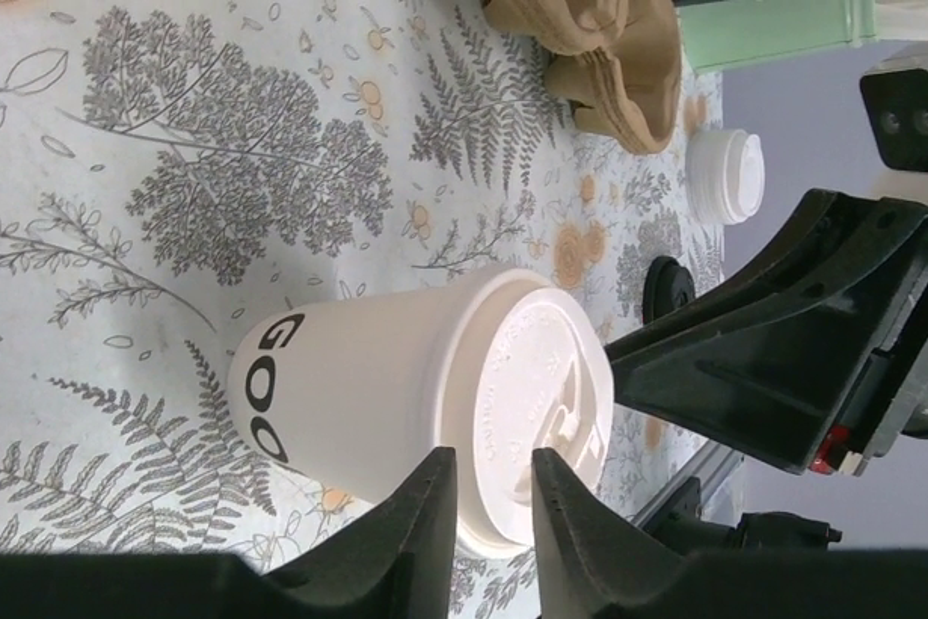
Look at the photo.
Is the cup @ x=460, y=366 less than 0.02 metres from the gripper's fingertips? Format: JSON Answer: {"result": false}
